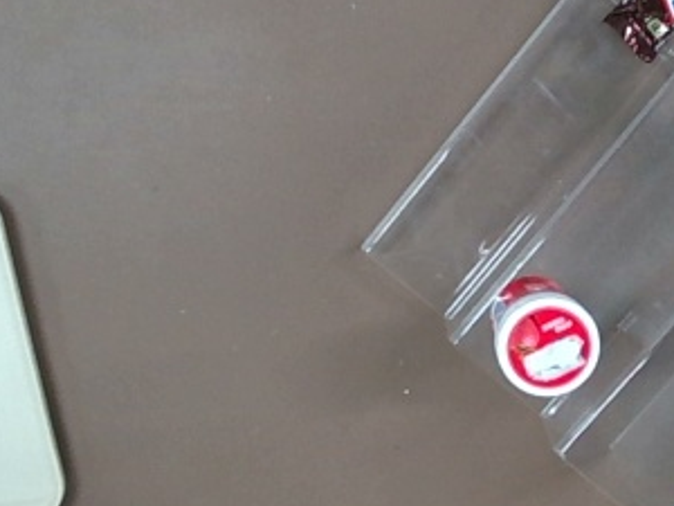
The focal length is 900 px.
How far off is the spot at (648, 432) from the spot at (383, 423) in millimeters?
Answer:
183
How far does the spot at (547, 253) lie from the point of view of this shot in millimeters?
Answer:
592
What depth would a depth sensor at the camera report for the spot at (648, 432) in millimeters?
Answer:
588
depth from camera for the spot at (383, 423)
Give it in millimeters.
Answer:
622
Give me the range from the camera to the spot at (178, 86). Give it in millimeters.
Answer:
606
